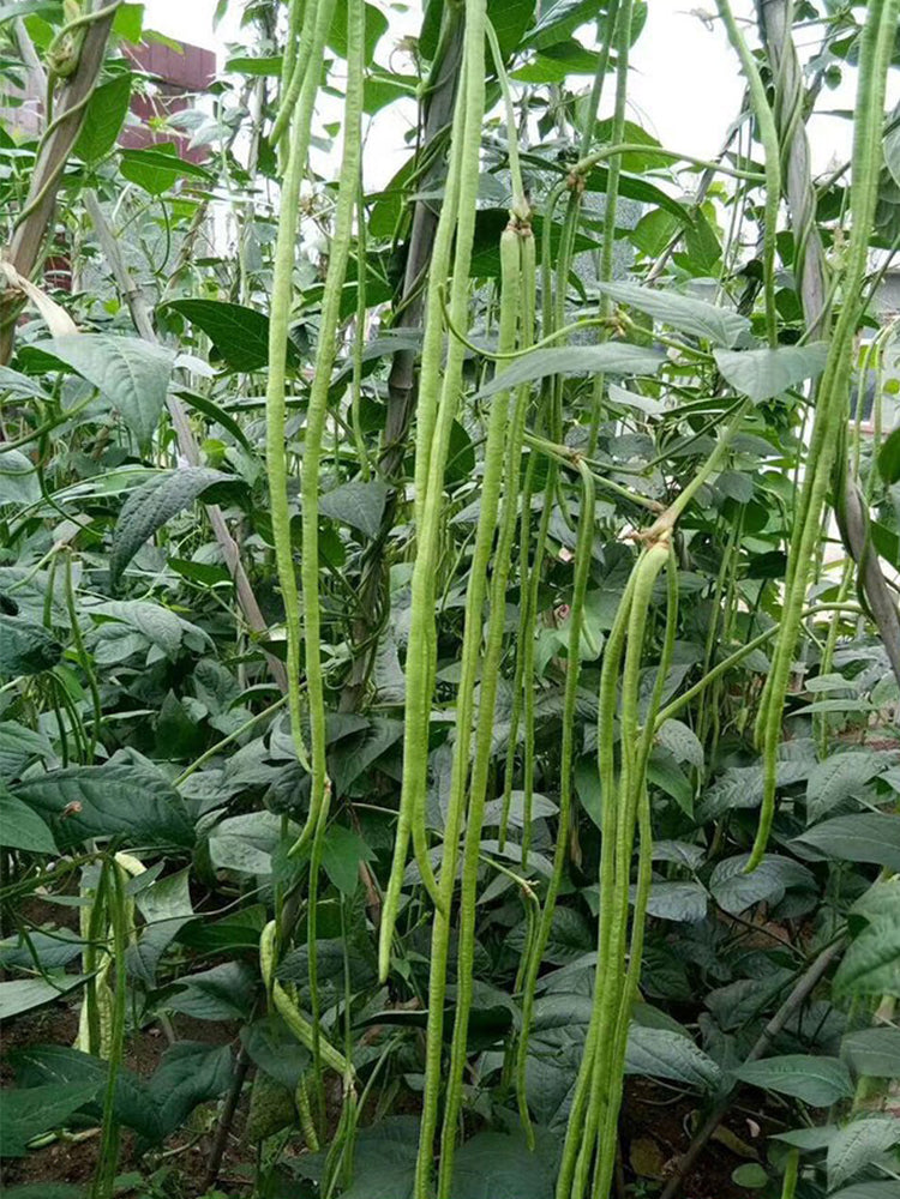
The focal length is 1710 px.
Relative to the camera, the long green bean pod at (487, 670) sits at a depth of 106.8 cm.
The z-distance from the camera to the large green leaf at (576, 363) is 102.7 cm.
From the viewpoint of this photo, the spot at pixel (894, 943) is 96.2 cm away.
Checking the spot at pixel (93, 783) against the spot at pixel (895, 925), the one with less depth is the spot at pixel (895, 925).
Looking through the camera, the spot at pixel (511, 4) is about 127.0 cm away.
